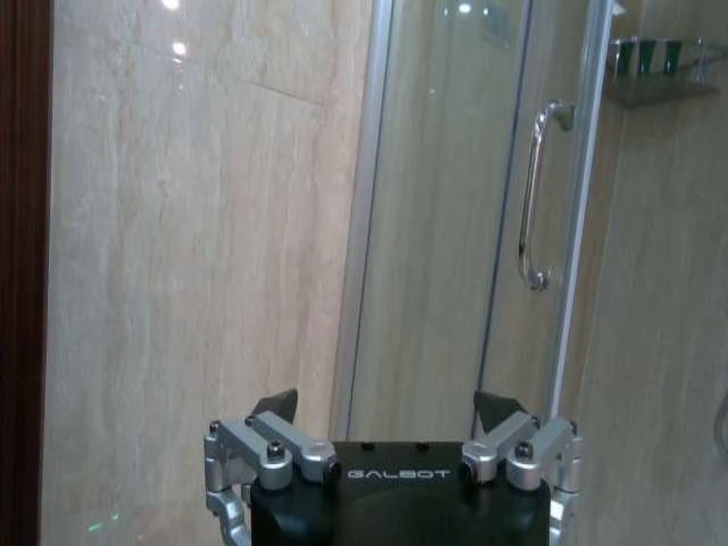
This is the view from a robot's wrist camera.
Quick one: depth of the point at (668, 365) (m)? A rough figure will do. Roughly 1.00 meters from the viewpoint.
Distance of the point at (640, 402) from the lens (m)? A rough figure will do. The camera is 1.04 meters from the point at (640, 402).
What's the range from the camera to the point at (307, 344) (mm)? 785 millimeters or so.
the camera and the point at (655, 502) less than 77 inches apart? yes
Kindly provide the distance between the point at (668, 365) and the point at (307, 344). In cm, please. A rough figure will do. Close to 96 centimeters.
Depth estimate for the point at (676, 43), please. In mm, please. Estimated at 1005 millimeters.
